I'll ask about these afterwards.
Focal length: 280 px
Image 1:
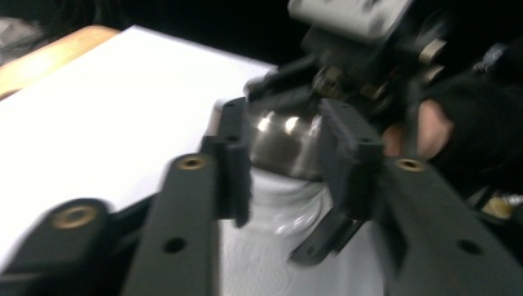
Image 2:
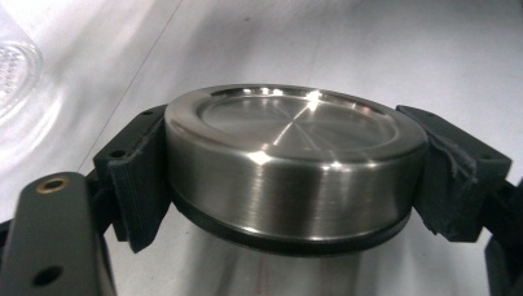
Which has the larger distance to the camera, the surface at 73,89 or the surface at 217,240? the surface at 73,89
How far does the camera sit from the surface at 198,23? 17.0 cm
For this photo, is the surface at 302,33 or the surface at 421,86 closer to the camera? the surface at 421,86
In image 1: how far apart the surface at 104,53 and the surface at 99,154 24.8 cm
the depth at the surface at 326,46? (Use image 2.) 15.5 cm
